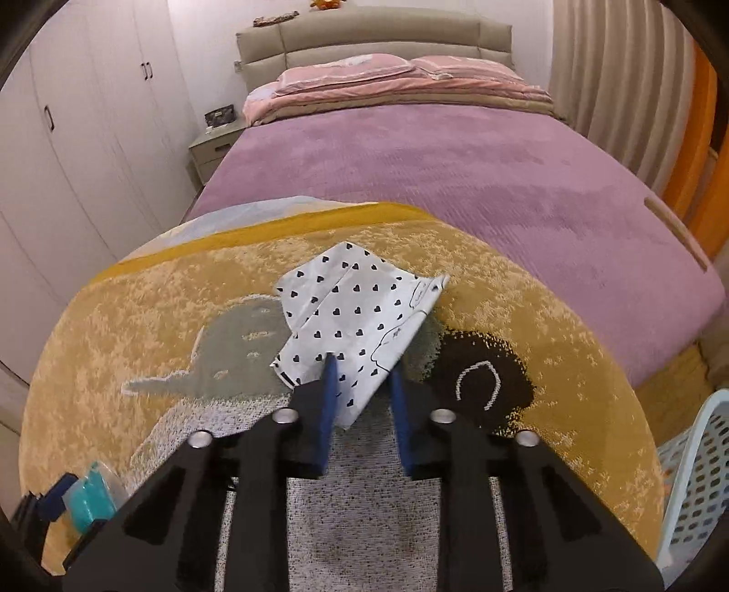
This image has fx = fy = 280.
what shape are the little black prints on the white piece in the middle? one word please heart
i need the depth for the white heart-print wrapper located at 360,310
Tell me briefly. Its depth is about 13.1 cm.
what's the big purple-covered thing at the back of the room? a bed
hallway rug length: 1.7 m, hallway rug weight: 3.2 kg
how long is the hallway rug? 1.7 m
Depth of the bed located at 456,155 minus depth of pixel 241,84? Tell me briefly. Just about -78.1 cm.
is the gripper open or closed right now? partly open
